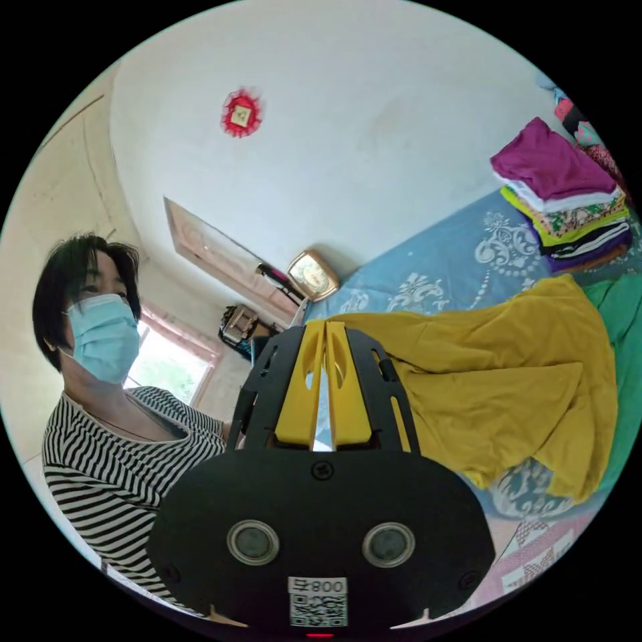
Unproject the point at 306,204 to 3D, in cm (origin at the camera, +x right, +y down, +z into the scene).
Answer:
(-11.1, -74.9, 102.3)

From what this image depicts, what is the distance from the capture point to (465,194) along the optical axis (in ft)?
1.955

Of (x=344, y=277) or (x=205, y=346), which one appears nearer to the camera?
(x=344, y=277)

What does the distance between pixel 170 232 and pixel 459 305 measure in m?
2.960

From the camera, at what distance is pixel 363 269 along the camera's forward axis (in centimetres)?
125.4

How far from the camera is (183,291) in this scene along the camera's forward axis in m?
3.027

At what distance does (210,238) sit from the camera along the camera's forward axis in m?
1.702

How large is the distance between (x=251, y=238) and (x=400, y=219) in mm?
1226

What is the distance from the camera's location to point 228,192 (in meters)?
1.072

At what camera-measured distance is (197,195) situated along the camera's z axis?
45.05 inches

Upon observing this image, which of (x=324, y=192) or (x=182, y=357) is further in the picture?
(x=182, y=357)

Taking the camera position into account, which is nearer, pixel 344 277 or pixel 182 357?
pixel 344 277

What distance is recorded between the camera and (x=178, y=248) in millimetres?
2078

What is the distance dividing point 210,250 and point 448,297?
2.443 m

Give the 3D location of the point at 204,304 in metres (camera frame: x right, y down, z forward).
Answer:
(-2.342, -0.414, 3.230)

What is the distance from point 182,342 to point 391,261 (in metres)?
3.692

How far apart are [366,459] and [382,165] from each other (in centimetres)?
104.2

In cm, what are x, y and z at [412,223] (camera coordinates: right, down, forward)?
(48.4, -55.8, 87.2)

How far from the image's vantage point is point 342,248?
4.073 feet

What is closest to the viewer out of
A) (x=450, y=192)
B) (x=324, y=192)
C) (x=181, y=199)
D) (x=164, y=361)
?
(x=450, y=192)

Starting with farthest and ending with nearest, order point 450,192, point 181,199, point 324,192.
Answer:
1. point 181,199
2. point 324,192
3. point 450,192

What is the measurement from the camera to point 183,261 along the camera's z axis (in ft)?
7.482

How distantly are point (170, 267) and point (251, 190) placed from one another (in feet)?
9.494
